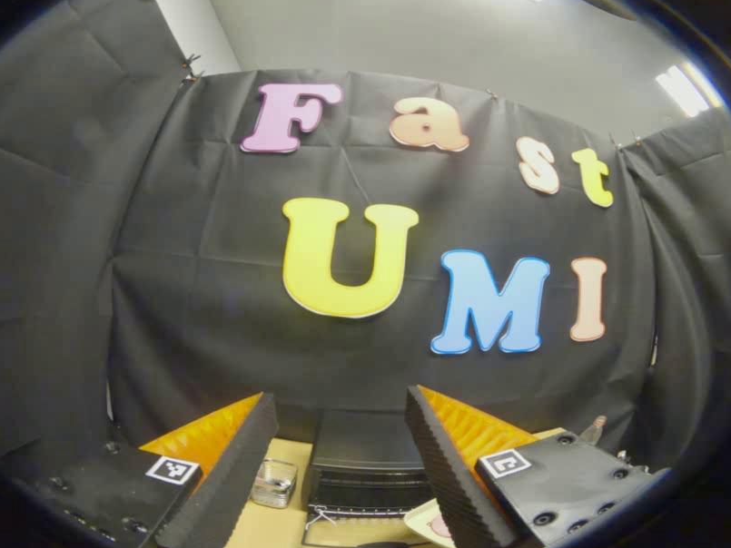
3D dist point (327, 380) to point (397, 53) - 242 cm
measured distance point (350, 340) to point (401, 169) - 55 cm
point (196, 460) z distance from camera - 7 cm
